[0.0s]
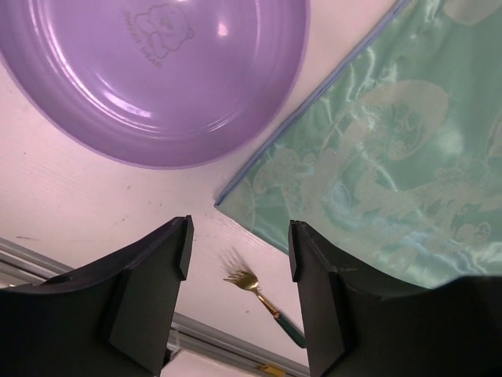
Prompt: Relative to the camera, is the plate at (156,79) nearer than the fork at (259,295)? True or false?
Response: True.

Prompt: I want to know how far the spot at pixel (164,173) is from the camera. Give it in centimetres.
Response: 26.9

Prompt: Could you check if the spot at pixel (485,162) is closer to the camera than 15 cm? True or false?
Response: False.

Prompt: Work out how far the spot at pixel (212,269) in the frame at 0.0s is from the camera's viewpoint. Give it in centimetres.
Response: 33.2

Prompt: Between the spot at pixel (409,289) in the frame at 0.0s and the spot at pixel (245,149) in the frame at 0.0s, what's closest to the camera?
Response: spot at pixel (409,289) in the frame at 0.0s

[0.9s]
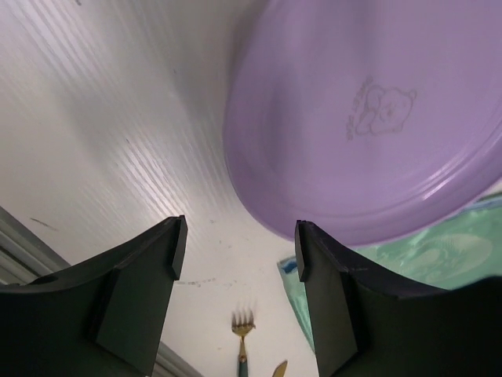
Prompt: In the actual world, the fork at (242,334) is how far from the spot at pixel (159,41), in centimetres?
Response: 29.8

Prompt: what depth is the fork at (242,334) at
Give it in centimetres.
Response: 33.5

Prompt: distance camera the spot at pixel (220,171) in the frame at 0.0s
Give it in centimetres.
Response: 27.7

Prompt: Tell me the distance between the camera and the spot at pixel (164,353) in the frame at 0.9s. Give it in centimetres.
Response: 34.1

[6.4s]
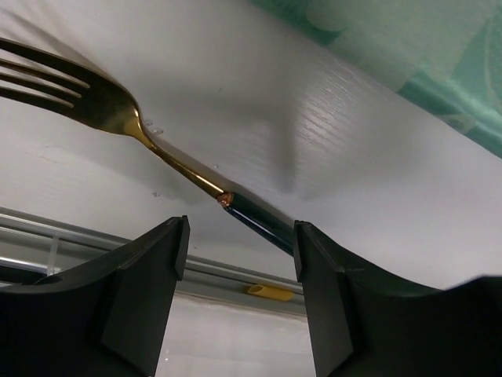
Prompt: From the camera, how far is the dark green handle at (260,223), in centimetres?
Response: 16.3

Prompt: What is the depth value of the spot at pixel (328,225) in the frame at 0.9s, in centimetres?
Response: 22.4

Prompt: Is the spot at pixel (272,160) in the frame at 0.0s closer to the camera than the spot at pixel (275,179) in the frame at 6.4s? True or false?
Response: False.

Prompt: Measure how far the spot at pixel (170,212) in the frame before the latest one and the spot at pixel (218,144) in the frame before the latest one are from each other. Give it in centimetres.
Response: 6.1

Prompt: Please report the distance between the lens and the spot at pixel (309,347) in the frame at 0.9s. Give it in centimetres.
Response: 39.4

